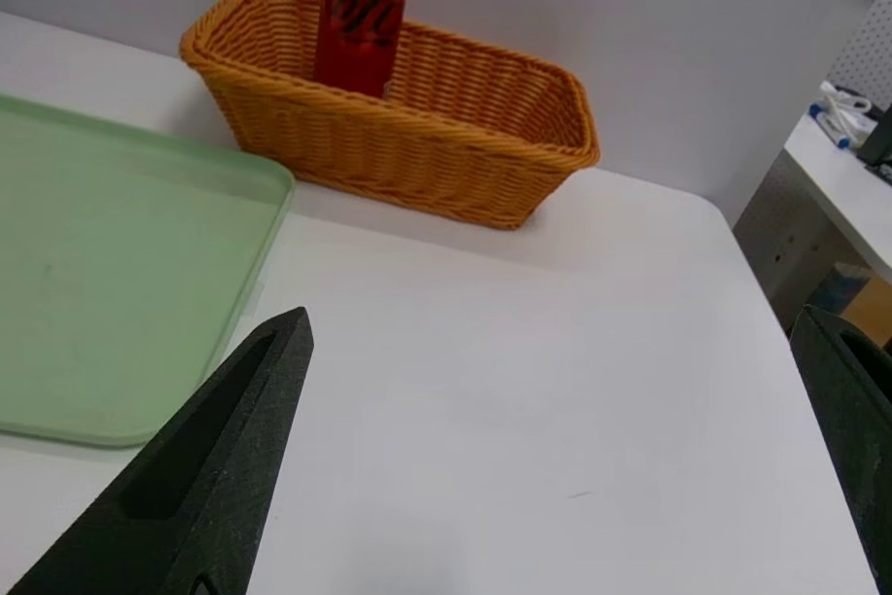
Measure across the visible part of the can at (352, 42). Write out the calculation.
Real size: about 5.5 cm
Endpoints: (317, 36), (396, 50)
Apparent size = sqrt((396 - 317)^2 + (50 - 36)^2) = 80 px
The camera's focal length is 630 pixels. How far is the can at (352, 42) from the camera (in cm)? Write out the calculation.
Distance = focal length * real size / apparent size = 630 * 5.5 / 80 = 43.3 cm
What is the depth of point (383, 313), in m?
0.402
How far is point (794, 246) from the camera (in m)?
0.982
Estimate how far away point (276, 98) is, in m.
0.408
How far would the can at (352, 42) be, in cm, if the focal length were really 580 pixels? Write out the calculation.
Distance = focal length * real size / apparent size = 580 * 5.5 / 80 = 39.9 cm
